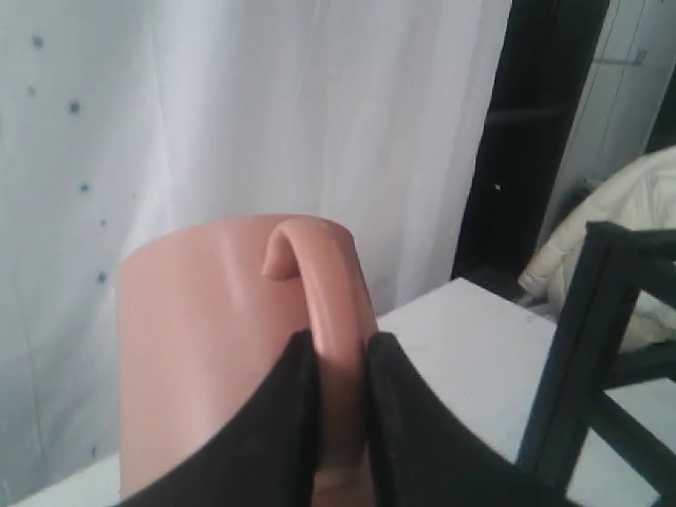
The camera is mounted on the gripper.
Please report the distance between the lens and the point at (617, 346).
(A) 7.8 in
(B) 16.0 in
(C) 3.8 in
(A)
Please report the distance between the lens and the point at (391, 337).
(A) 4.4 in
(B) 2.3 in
(A)
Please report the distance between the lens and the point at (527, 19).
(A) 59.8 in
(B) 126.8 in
(A)
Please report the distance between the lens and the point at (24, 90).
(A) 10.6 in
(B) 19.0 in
(B)
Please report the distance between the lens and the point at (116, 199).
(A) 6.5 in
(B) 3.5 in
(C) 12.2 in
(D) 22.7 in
(D)
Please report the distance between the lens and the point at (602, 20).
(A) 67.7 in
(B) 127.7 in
(A)
